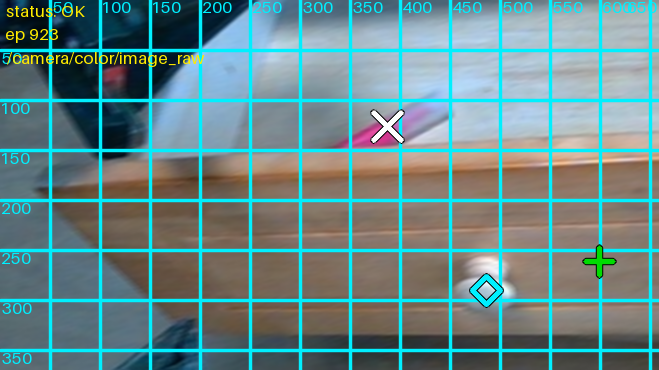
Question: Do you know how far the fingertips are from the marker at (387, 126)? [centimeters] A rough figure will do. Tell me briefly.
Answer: Around 35 cm, I'd say.

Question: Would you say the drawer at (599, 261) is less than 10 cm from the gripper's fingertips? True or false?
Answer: False.

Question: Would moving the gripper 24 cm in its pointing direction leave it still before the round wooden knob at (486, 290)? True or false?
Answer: False.

